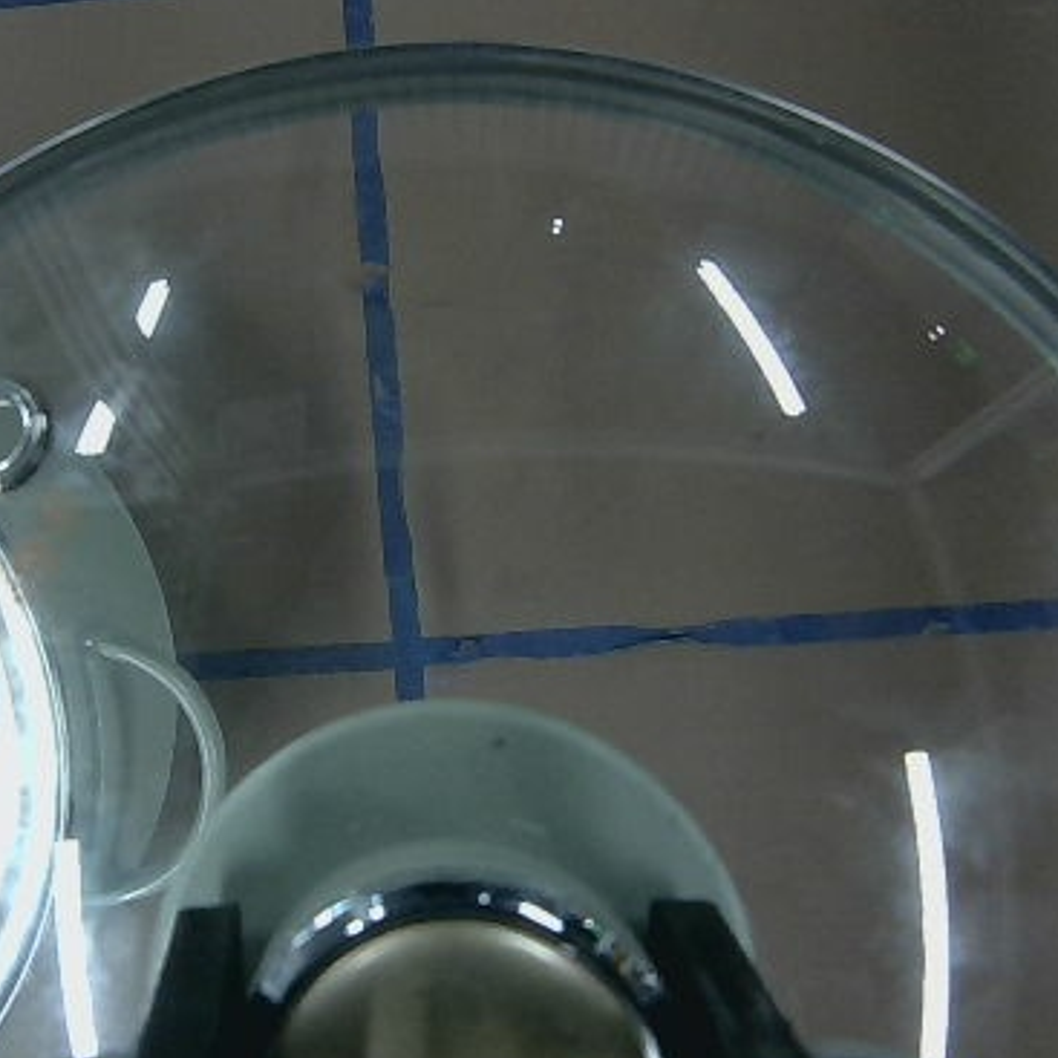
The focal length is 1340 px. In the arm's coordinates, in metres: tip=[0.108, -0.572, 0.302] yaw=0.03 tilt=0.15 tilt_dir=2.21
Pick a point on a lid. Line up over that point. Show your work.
Lid: pixel (578, 387)
Going straight down, the gripper lands at: (441, 978)
Offset right in the picture ≈ 0.041 m
Offset up in the picture ≈ 0.095 m
Picture right, in the arm's axes = (cos(yaw), sin(yaw)) = (cos(0.03), sin(0.03)) = (1.000, 0.030)
Picture up, in the arm's axes = (-sin(yaw), cos(yaw)) = (-0.030, 1.000)
Move = offset right × picture right + offset up × picture up = 0.041 × (1.000, 0.030) + 0.095 × (-0.030, 1.000) = (0.038, 0.096) m
Target = tip + move = (0.108, -0.572) + (0.038, 0.096) = (0.146, -0.476) m
Length of the move = √(0.038² + 0.096²) = 0.103 m
Lined up before moving (within 0.02 m)? 0.103 ≥ 0.02, so no
